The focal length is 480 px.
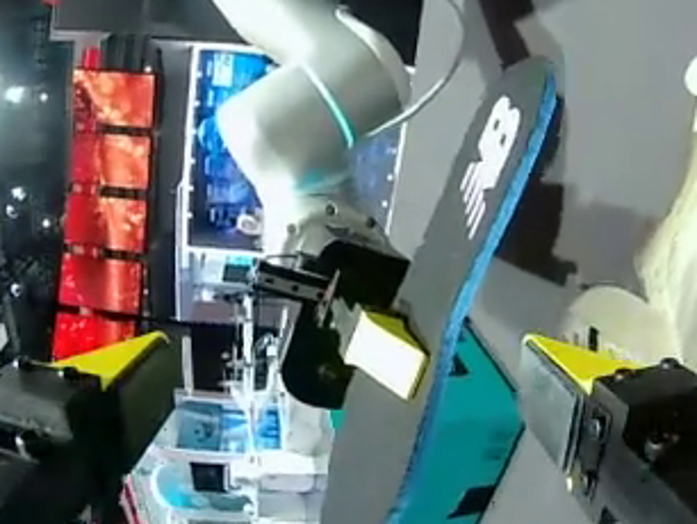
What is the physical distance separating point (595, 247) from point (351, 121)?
25.0 centimetres

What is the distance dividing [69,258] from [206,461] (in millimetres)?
3135

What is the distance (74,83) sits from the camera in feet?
16.257

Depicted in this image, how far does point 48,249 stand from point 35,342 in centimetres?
135.4

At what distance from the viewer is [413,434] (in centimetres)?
18.1

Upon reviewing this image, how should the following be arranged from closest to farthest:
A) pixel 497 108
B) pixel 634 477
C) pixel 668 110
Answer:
pixel 634 477 < pixel 497 108 < pixel 668 110

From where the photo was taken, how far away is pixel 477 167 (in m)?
0.198

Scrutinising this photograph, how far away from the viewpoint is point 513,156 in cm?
16.8

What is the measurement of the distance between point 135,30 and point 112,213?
418.3cm

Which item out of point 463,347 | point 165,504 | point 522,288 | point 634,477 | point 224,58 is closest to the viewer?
point 634,477

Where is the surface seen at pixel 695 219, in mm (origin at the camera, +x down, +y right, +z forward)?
(-14, 186, 210)

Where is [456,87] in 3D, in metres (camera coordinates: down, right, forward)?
(-0.272, 0.172, 0.712)

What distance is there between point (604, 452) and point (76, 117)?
20.770 feet

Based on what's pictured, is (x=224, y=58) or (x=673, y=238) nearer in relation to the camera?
(x=673, y=238)

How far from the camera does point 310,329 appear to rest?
29.8 centimetres

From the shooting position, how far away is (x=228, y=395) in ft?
18.253

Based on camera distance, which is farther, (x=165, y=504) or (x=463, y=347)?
(x=165, y=504)

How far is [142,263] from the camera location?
586.6 cm

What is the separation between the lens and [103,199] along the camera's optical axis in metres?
5.523

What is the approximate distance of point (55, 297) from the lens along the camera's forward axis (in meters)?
5.800

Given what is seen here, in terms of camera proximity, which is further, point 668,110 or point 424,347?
point 668,110

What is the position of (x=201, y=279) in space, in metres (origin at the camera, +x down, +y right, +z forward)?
(0.261, -1.882, 6.028)

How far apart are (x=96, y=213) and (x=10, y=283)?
157.4 centimetres
